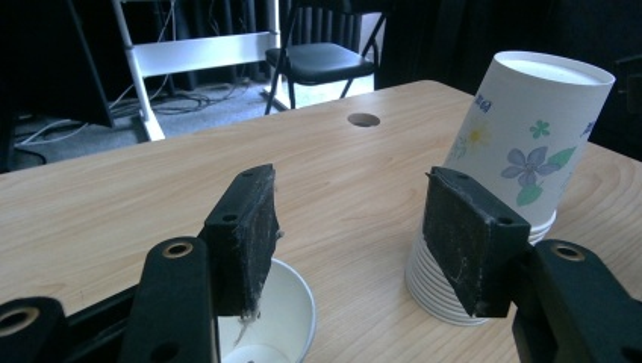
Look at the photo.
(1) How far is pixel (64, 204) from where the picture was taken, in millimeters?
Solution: 319 mm
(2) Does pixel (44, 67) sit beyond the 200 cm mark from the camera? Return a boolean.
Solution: False
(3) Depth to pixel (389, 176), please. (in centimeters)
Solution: 38.3 cm
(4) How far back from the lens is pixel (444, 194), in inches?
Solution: 3.6 in
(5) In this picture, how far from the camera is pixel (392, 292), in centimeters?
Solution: 25.4 cm
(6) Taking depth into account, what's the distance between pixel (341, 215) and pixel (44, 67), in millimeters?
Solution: 1664 mm
